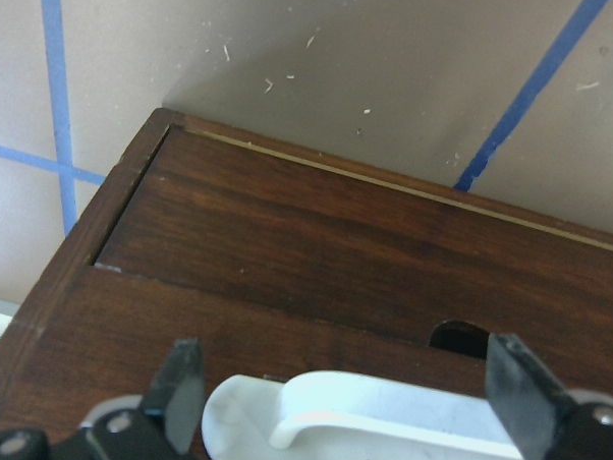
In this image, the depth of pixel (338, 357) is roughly 18.5 centimeters.
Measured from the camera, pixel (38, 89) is 27.0 centimeters away.
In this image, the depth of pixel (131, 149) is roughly 23.7 centimeters.
